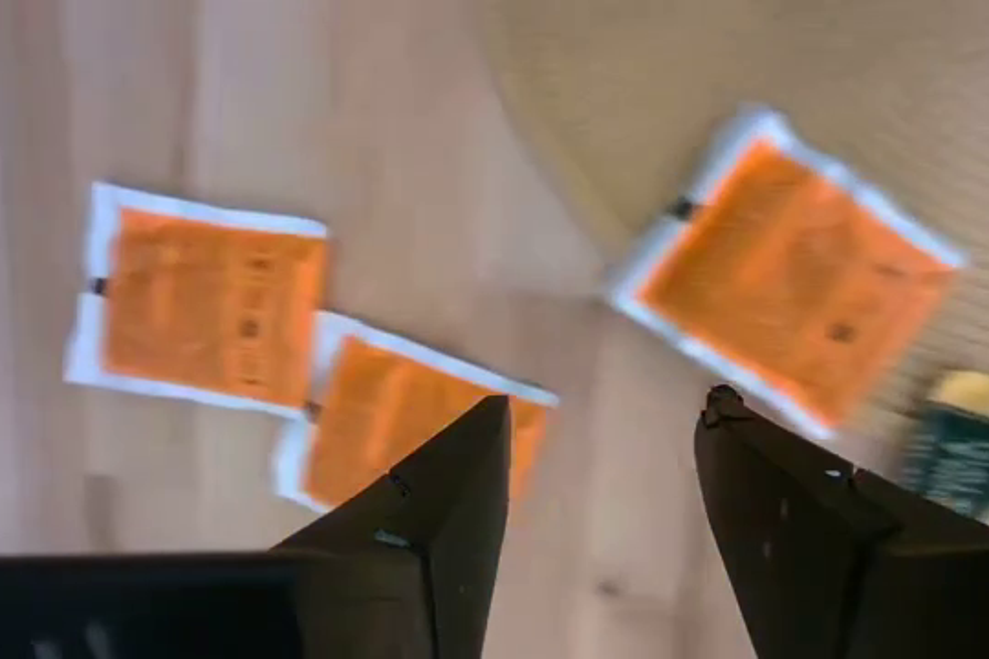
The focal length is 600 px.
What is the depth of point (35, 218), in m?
0.197
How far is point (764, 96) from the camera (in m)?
0.164
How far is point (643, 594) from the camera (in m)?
0.191
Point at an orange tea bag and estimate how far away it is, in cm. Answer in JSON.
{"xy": [786, 277], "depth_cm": 16.5}
